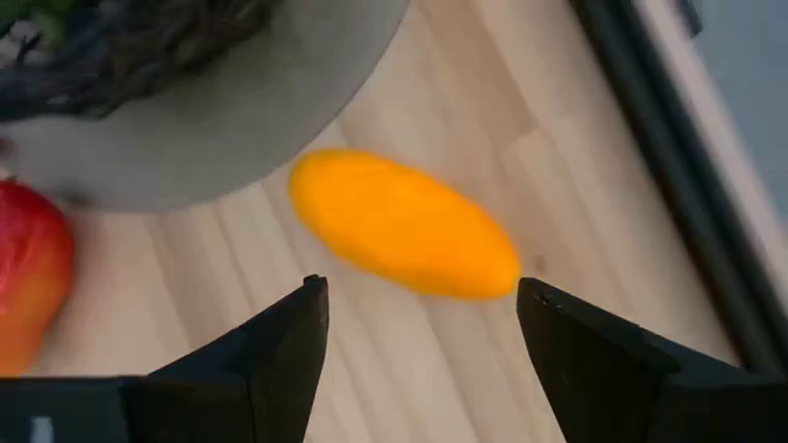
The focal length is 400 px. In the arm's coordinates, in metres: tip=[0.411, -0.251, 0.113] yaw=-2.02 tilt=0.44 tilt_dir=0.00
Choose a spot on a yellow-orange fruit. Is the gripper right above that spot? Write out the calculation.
Yellow-orange fruit: pixel (395, 222)
Spot straight below the gripper: (444, 273)
Error right in the image ~ -0.020 m
Error up in the image ~ 0.021 m
Image right, in the arm's axes = (cos(yaw), sin(yaw)) = (cos(-2.02), sin(-2.02)) = (-0.434, -0.901)
Image up, in the arm's axes = (-sin(yaw), cos(yaw)) = (0.901, -0.434)
Move = error right * image right + error up * image up = -0.020 * (-0.434, -0.901) + 0.021 * (0.901, -0.434) = (0.028, 0.009) m
Goal = tip + move = (0.411, -0.251) + (0.028, 0.009) = (0.439, -0.242) m
Distance to move = sqrt(0.028**2 + 0.009**2) = 0.029 m
Lined up (within 0.02 m)? 0.029 >= 0.02, so no
